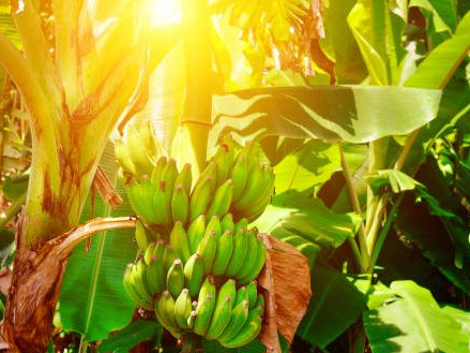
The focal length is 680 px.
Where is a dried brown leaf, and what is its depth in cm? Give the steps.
Location: (289, 285)
Endpoints: (285, 243), (290, 342)
Size in pixels = √((290 - 285)² + (342 - 243)²) = 99 px
True size ≈ 26.6 cm
Depth = focal length · true size / size in pixels = 680 · 26.6 / 99 = 182.7 cm
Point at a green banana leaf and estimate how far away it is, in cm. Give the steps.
Location: (322, 112)
Endpoints: (213, 116), (438, 107)
Size in pixels = √((438 - 213)² + (116 - 107)²) = 225 px
True size ≈ 75.5 cm
Depth = focal length · true size / size in pixels = 680 · 75.5 / 225 = 228.2 cm
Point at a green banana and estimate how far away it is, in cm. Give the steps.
Location: (222, 309)
Endpoints: (212, 338), (231, 279)
Size in pixels = √((231 - 212)² + (338 - 279)²) = 62 px
True size ≈ 15.2 cm
Depth = focal length · true size / size in pixels = 680 · 15.2 / 62 = 166.7 cm
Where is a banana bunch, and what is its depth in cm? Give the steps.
Location: (201, 244)
Endpoints: (199, 334), (223, 143)
Size in pixels = √((223 - 199)² + (334 - 143)²) = 193 px
True size ≈ 49.6 cm
Depth = focal length · true size / size in pixels = 680 · 49.6 / 193 = 174.8 cm
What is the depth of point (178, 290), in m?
1.720
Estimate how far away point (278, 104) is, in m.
2.289
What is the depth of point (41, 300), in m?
1.815
